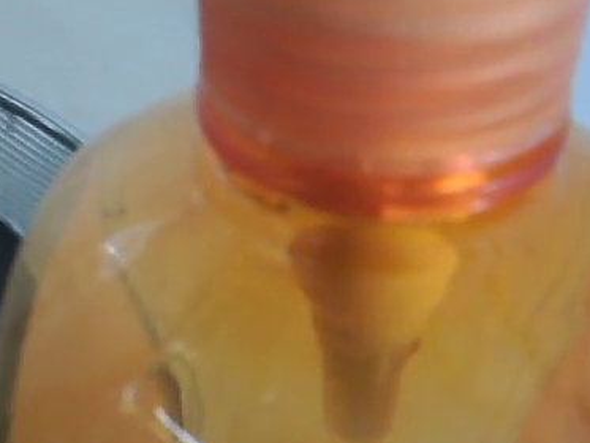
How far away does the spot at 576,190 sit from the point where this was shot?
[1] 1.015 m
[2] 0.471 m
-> [2]
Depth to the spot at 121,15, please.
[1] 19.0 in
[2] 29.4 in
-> [1]
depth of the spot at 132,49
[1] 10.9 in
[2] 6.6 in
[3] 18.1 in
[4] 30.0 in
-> [3]
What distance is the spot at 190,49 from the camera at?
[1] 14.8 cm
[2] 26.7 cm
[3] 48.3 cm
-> [3]
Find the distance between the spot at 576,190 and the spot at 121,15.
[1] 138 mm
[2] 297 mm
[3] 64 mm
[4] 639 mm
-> [2]
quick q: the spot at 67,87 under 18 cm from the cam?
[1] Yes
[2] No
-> [2]
